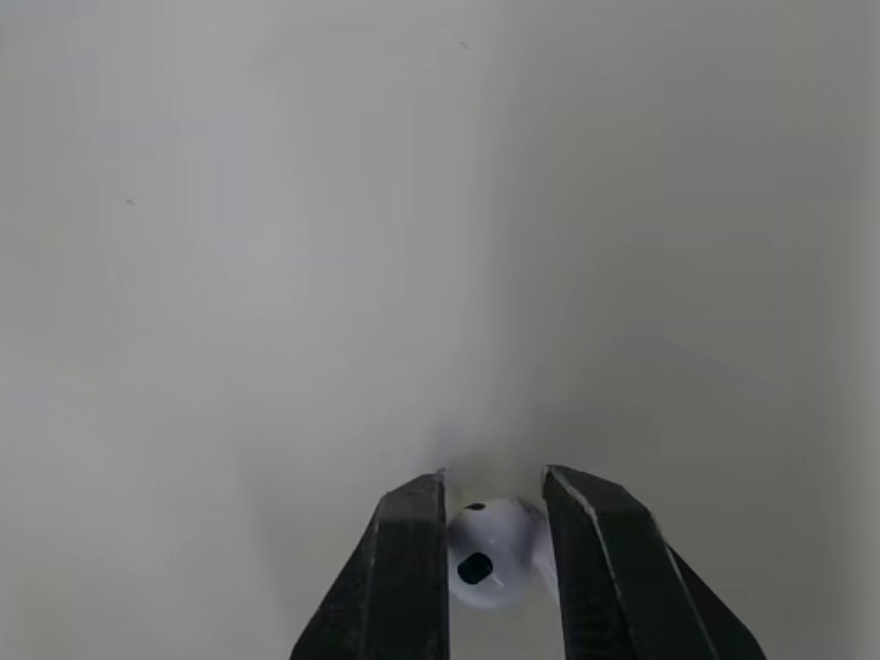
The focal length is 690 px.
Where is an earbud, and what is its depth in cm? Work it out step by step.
Position in the image: (497, 537)
Edge pixels: (491, 500), (506, 604)
Size in the image = √((506 - 491)² + (604 - 500)²) = 105 px
Physical size ≈ 1.6 cm
Depth = focal length × physical size / size in the image = 690 × 1.6 / 105 = 10.5 cm
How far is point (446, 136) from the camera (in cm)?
9.0
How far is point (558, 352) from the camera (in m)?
0.099
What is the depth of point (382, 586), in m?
0.070
